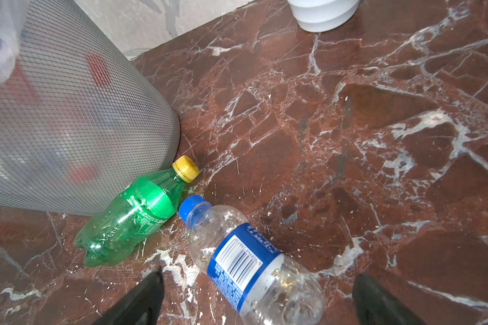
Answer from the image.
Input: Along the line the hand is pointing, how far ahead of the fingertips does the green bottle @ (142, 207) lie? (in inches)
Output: 4.7 in
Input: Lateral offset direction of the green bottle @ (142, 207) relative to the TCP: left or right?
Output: left
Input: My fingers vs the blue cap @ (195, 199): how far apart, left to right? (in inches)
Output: 2.4 in left
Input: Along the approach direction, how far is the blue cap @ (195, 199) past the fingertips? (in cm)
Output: 11.5 cm
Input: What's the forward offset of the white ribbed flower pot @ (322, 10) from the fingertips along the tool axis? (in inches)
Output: 10.2 in
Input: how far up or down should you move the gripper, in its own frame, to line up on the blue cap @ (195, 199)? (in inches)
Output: 1.4 in down
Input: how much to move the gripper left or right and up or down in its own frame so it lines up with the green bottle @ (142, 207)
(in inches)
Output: 4.9 in left / 1.9 in down
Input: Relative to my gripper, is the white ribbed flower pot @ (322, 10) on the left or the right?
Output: right
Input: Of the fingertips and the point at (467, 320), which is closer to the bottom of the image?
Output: the point at (467, 320)
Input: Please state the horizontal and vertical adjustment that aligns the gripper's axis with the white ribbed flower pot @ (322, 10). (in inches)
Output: 3.6 in right / 5.7 in up
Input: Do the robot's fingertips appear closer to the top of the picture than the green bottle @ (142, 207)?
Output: no
